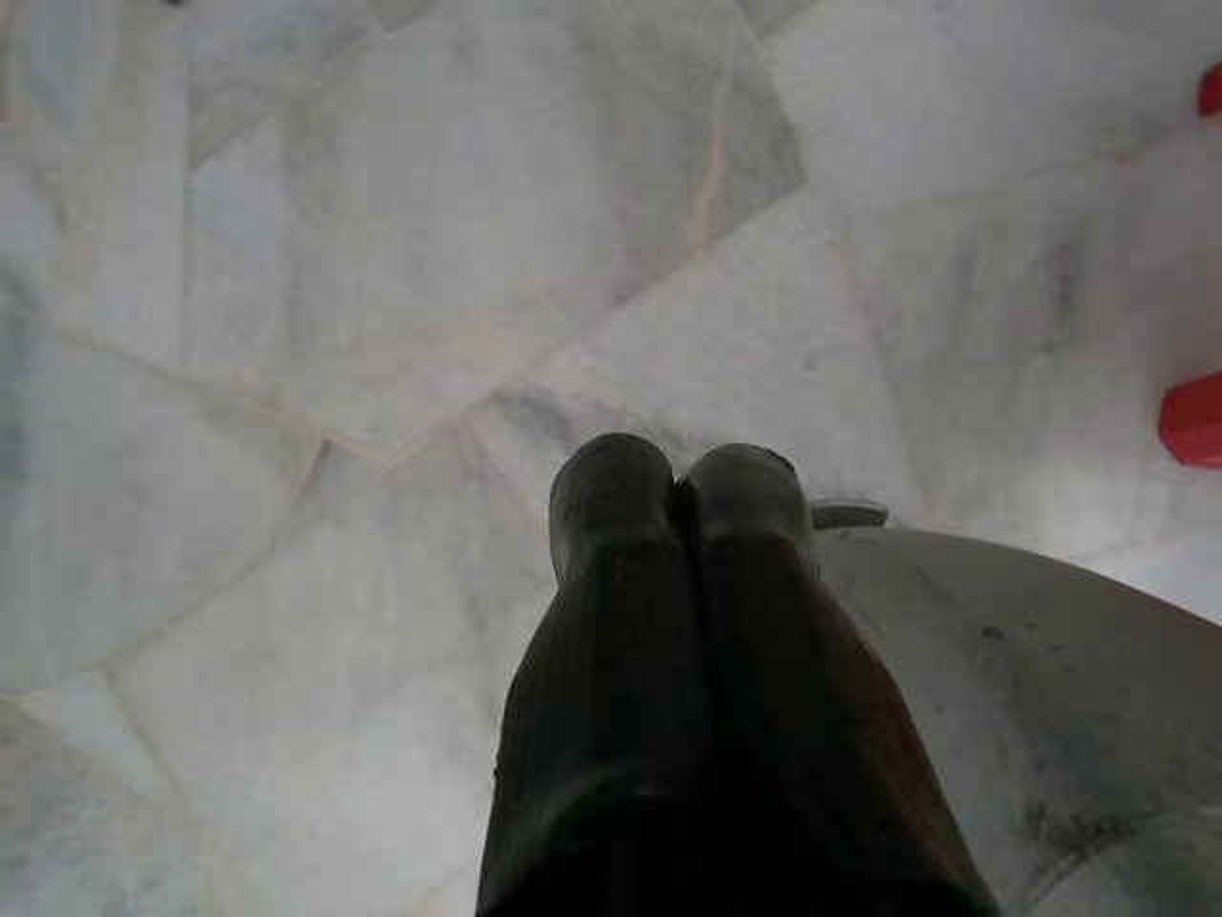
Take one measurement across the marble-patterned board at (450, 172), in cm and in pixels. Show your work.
Actual size ≈ 32.2 cm
Edge pixels: (368, 51), (564, 341)
Apparent size = √((564 - 368)² + (341 - 51)²) = 350 px
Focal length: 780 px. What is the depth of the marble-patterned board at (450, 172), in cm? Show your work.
Distance = focal length · actual size / apparent size = 780 · 32.2 / 350 = 71.8 cm
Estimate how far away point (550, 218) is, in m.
0.672
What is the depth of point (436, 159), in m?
0.683
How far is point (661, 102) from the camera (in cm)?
67.0
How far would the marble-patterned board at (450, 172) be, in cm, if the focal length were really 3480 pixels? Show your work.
Distance = focal length · actual size / apparent size = 3480 · 32.2 / 350 = 320.2 cm
